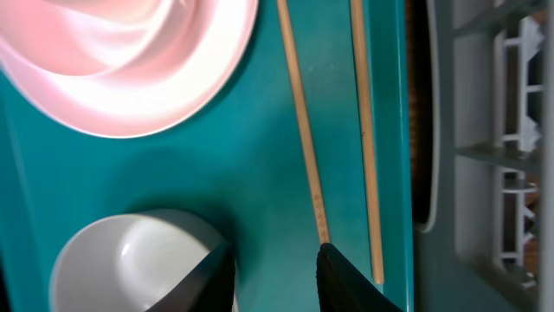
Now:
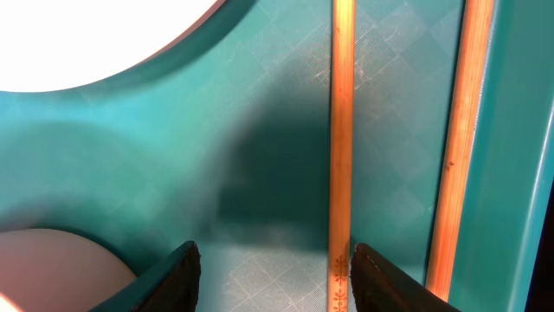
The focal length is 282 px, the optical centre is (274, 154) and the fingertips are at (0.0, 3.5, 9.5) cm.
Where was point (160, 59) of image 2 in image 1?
[202, 108]
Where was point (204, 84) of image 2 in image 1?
[228, 116]
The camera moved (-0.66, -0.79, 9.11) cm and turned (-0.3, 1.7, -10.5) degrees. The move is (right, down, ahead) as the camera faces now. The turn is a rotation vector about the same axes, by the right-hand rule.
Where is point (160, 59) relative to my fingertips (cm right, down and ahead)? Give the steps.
Same point in image 1: (202, 108)
Lens distortion: small
With the camera's turn undone = (202, 108) rotated by (0.3, -1.7, 10.5) degrees = (203, 93)
Parallax in x = 203 − 160 = 43 px
Pixels from centre = 203 − 274 = -71 px
Depth = (focal length × move right − pixels from centre × move ahead) / parallax = (282 × (-0.66) − (-71) × 9.11) / 43 = (-186.12 − (-646.81)) / 43 = 460.69 / 43 = 10.7 cm
Right of the camera = (x − centre x) × depth / focal length = (160 − 274) × 10.7 / 282 = -4.3 cm
Down from the camera = (y − centre y) × depth / focal length = (59 − 154) × 10.7 / 282 = -3.6 cm
Offset = (right, down, depth) − fingertips = (-4.3, -3.6, 10.7) − (0.0, 3.5, 9.5) = (-4.3, -7.1, 1.2) cm
Between the fingers? no
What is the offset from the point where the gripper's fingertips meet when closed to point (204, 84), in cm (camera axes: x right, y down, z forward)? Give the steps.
Same point in image 1: (228, 116)
Lens distortion: small
With the camera's turn undone = (228, 116) rotated by (0.3, -1.7, 10.5) degrees = (227, 106)
Parallax in x = 227 − 204 = 23 px
Pixels from centre = 227 − 274 = -47 px
Depth = (focal length × move right − pixels from centre × move ahead) / parallax = (282 × (-0.66) − (-47) × 9.11) / 23 = (-186.12 − (-428.17)) / 23 = 242.05 / 23 = 10.5 cm
Right of the camera = (x − centre x) × depth / focal length = (204 − 274) × 10.5 / 282 = -2.6 cm
Down from the camera = (y − centre y) × depth / focal length = (84 − 154) × 10.5 / 282 = -2.6 cm
Offset = (right, down, depth) − fingertips = (-2.6, -2.6, 10.5) − (0.0, 3.5, 9.5) = (-2.6, -6.1, 1.0) cm
Between the fingers? no
